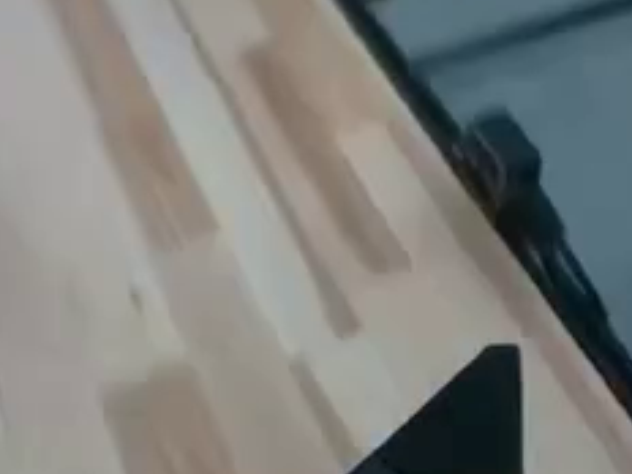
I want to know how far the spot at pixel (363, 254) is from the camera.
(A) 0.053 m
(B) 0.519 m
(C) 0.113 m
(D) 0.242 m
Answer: B
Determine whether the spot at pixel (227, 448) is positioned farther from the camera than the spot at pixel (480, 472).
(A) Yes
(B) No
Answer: A
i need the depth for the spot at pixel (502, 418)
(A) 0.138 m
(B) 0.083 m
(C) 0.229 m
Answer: B
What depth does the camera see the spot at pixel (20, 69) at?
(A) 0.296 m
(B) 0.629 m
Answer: B
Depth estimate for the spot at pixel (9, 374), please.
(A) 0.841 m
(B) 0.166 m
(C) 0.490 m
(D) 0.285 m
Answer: C
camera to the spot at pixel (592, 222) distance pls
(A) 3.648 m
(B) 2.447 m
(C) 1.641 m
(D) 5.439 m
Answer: C
